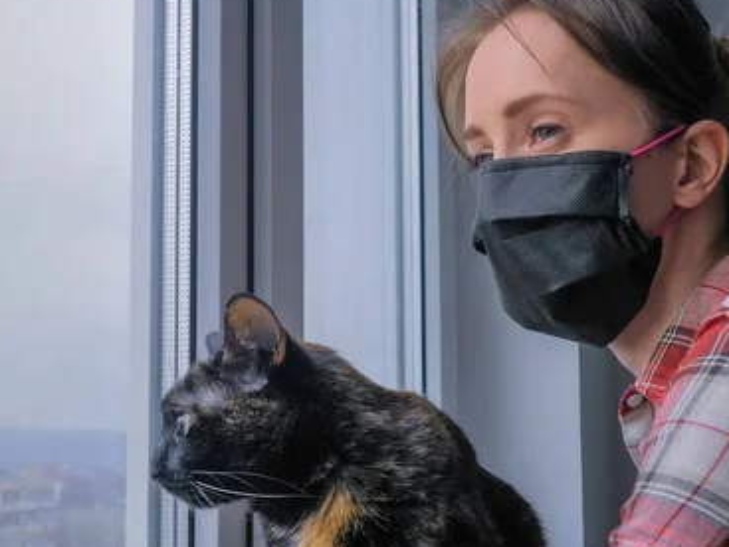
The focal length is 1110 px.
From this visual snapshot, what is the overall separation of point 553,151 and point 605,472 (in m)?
0.84

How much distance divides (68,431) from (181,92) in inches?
12.4

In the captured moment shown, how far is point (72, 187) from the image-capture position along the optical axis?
0.84 metres

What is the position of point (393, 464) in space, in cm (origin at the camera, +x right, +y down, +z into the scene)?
(2, 13, 76)

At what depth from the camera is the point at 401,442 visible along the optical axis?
775 millimetres

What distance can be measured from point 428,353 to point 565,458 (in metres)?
0.24

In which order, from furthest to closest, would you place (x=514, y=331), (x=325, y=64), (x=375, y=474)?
(x=514, y=331), (x=325, y=64), (x=375, y=474)

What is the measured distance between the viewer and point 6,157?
0.77 meters

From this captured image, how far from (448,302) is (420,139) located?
0.20 metres

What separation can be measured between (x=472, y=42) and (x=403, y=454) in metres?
0.35

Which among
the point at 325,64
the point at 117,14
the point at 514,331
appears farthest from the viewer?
the point at 514,331

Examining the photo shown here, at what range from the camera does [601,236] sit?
0.85 metres

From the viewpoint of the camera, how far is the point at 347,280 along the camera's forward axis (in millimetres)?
1202

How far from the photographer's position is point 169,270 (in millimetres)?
942

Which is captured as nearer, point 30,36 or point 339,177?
point 30,36

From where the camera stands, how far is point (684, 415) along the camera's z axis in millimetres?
673

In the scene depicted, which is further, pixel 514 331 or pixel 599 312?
pixel 514 331

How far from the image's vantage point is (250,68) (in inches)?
39.9

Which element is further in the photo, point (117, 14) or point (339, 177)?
point (339, 177)

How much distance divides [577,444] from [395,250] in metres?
0.35

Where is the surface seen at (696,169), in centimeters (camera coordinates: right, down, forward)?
(26, -8, 87)

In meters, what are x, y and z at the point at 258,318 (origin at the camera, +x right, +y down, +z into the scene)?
(-0.07, 0.03, 0.78)

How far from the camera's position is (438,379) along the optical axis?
53.9 inches
